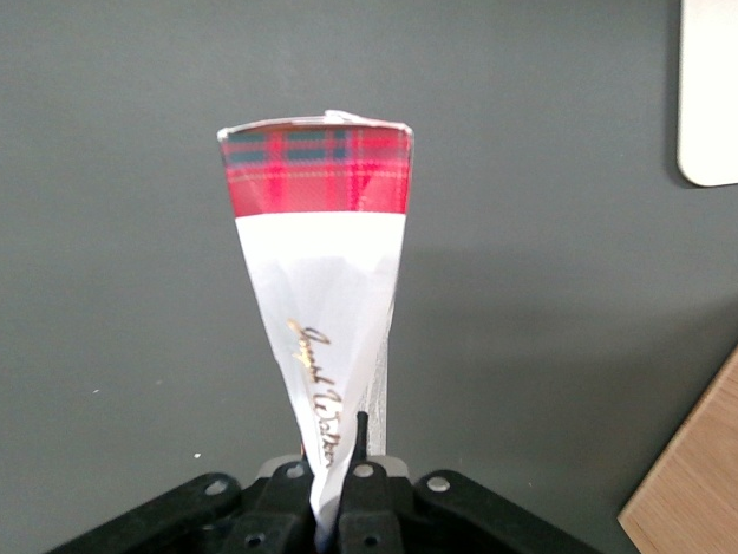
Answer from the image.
box visible? Return JSON.
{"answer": true}
